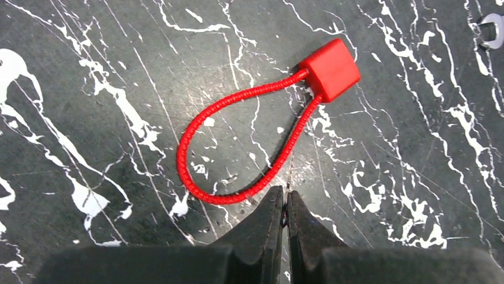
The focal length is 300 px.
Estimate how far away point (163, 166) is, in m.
0.180
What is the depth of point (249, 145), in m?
0.201
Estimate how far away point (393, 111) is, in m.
0.251
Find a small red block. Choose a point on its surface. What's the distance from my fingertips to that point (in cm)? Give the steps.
Where the fingertips would meet: pixel (284, 195), depth ~ 14.9 cm
Small red block: pixel (330, 65), depth ~ 20.1 cm
Ahead = object depth - fingertip depth = 20.1 - 14.9 = 5.2 cm
Right of the fingertips ~ 3.0 cm
Down from the fingertips ~ -8.0 cm
Total distance = sqrt(ahead**2 + right**2 + down**2) = sqrt(5.2**2 + 3.0**2 + (-8.0)**2) = 10.0 cm
